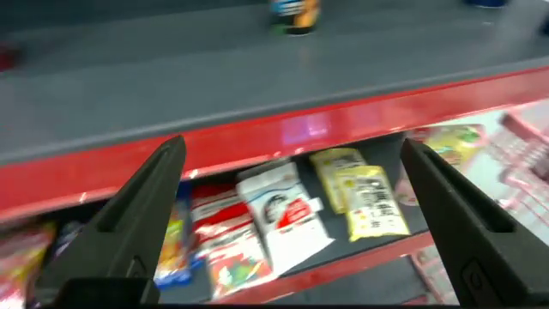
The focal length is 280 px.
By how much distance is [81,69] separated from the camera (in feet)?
1.067

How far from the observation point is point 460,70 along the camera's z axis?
0.295m

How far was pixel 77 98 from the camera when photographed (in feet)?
0.923

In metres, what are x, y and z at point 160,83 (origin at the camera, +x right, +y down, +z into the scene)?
(-0.119, -0.080, 0.296)

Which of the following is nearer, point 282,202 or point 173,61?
point 173,61

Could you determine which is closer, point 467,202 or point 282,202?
point 467,202

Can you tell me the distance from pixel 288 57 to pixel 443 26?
0.783ft

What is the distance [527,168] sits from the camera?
0.630 metres

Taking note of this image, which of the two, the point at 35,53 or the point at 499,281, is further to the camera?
the point at 35,53

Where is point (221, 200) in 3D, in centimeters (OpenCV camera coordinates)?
(-12.0, 9.4, 65.2)

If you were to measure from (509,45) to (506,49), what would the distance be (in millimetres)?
13

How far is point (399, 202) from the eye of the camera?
68.8cm

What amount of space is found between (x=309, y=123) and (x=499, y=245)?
198 millimetres

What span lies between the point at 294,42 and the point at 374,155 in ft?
1.699

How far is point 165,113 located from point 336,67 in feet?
0.606

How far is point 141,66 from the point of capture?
0.326 meters

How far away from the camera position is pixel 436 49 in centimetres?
33.6

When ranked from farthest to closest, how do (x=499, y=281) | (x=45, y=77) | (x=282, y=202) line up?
(x=282, y=202) → (x=45, y=77) → (x=499, y=281)

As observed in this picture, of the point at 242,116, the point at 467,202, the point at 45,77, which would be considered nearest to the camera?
the point at 467,202

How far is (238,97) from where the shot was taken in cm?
27.2

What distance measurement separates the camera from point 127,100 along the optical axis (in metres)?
0.274

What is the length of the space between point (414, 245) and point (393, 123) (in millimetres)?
475

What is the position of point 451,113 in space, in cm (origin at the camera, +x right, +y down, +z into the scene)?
(19.0, -4.9, 29.8)
